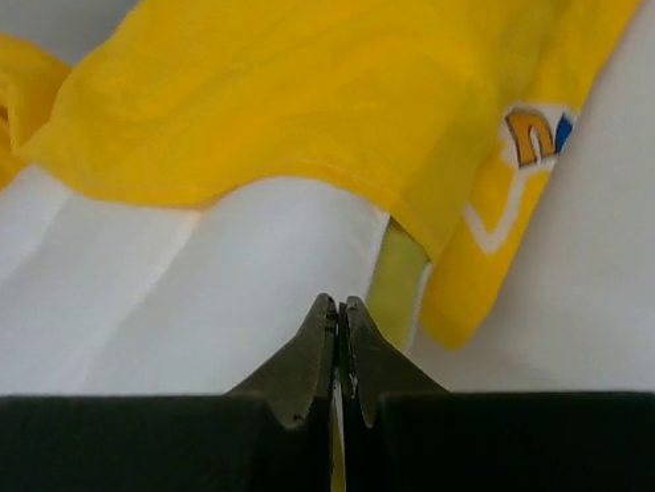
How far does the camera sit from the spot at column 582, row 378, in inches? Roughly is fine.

12 in

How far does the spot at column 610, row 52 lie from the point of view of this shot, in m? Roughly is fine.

0.34 m

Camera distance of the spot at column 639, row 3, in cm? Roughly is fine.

35 cm

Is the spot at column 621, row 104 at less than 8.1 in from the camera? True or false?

false

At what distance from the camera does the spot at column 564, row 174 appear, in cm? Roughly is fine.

35 cm

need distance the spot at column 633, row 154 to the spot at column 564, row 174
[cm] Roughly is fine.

4 cm

